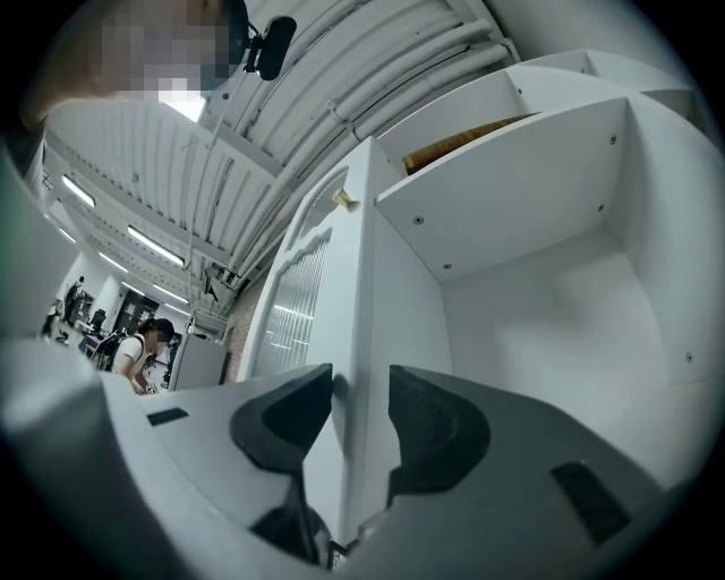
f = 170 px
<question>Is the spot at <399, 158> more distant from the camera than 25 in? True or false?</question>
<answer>false</answer>
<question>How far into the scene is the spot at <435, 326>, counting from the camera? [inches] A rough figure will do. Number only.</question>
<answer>10</answer>
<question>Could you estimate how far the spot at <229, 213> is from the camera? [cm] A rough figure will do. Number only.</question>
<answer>170</answer>
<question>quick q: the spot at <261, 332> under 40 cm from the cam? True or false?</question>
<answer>true</answer>
